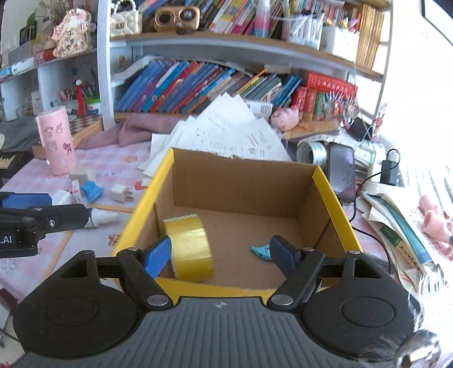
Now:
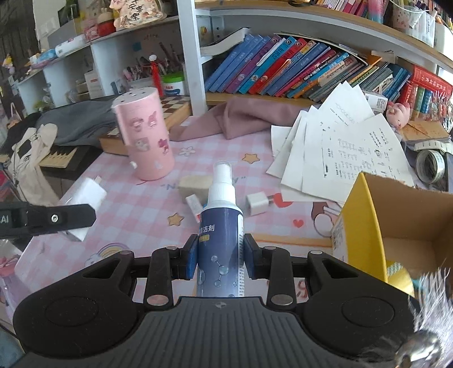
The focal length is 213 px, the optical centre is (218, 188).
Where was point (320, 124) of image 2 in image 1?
[196, 130]
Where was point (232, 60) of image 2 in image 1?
[137, 84]
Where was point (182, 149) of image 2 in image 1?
[86, 154]
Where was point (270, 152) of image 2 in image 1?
[148, 154]
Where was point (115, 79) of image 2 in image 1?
[53, 99]
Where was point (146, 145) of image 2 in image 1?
[55, 147]
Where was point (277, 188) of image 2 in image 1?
[140, 177]
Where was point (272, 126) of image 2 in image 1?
[153, 135]
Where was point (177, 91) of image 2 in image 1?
[96, 110]
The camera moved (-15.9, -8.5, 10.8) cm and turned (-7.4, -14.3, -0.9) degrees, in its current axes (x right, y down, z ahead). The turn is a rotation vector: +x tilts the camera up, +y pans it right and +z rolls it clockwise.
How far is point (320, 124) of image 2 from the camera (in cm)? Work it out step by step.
In image 1: (196, 130)
Lens distortion: too large to triangulate
Depth by eye ≈ 44.5 cm
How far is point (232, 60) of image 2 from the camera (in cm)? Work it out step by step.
In image 1: (137, 84)
Lens distortion: too large to triangulate
Depth by eye ≈ 54.0 cm
